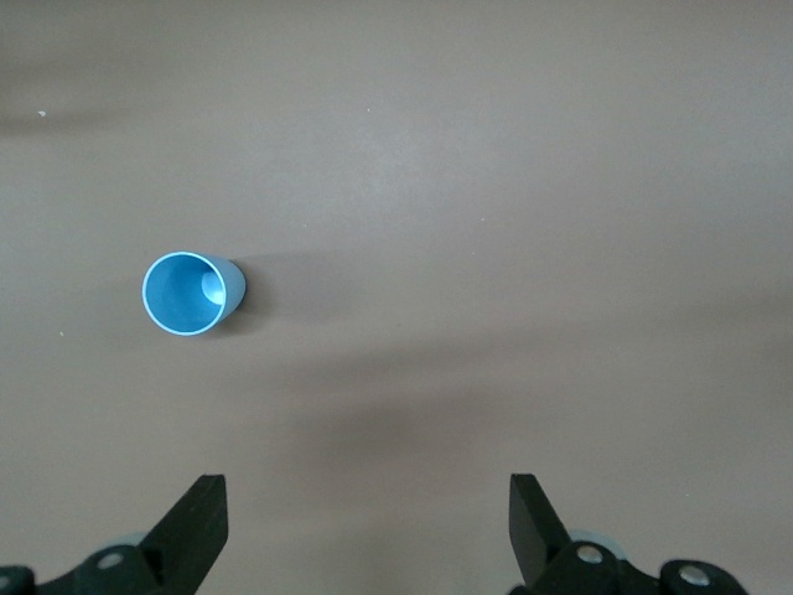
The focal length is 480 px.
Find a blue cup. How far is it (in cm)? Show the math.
Position in the image: (193, 290)
Edge pixels: (193, 253), (193, 334)
Size in the image = 334 − 253 = 81 px
Real size ≈ 8.7 cm
Distance = focal length × real size / size in the image = 480 × 8.7 / 81 = 51.6 cm
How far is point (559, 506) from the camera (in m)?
0.610
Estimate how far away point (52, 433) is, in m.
0.581
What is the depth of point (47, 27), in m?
0.514
